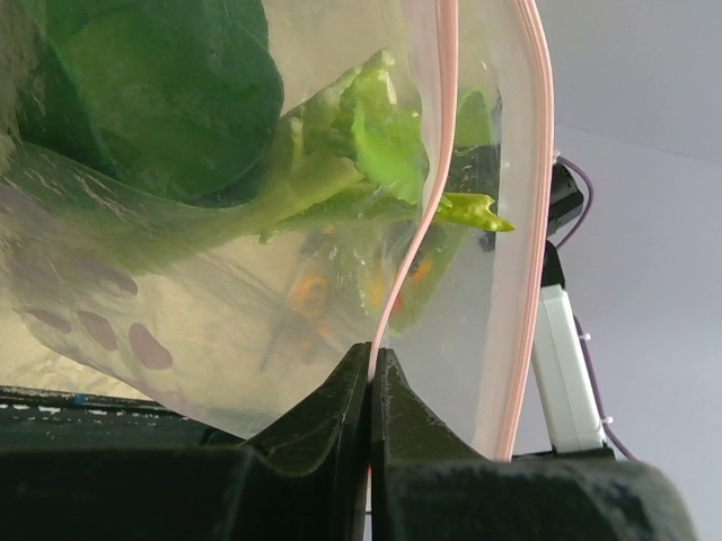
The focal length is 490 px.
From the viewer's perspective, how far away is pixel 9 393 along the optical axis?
0.38 m

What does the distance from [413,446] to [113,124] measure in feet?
0.73

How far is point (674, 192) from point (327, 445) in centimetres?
98.6

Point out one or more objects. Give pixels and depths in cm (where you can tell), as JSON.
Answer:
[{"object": "dark leaves", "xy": [174, 102], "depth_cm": 22.4}, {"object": "pink zipper", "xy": [440, 169]}]

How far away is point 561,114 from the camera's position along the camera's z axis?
93.5 centimetres

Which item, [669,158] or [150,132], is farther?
[669,158]

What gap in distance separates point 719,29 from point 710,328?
0.46 meters

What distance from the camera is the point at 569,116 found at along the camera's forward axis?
3.064ft

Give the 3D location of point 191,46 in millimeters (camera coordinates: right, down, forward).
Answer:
(-73, -96, 215)

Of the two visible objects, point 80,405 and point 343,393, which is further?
point 80,405

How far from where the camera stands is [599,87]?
0.82 meters

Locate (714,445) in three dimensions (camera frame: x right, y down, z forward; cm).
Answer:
(55.1, 27.3, 70.9)

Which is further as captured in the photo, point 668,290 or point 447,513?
point 668,290

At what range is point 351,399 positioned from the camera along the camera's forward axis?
99 millimetres

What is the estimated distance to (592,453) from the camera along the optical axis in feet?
1.60

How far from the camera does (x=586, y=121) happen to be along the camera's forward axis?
0.92 metres

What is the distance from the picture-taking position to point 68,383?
0.41 metres

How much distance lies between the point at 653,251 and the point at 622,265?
0.06m
